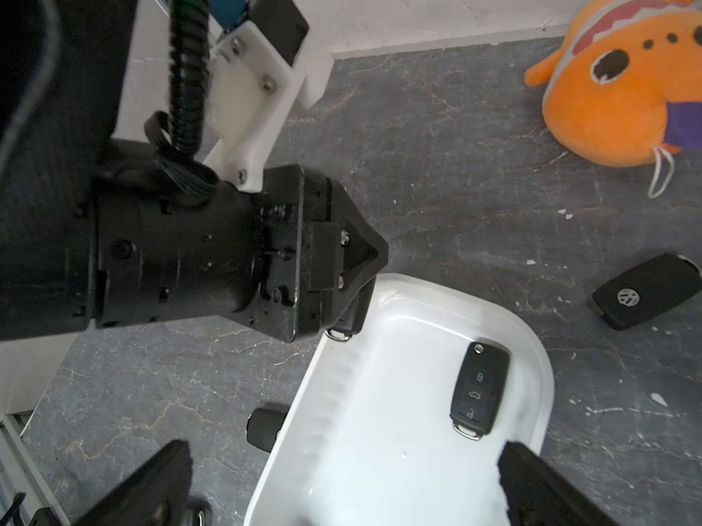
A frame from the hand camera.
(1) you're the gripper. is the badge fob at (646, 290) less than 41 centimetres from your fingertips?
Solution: yes
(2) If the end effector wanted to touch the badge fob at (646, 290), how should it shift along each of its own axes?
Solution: 21.6 centimetres right, then 2.7 centimetres down, then 14.2 centimetres forward
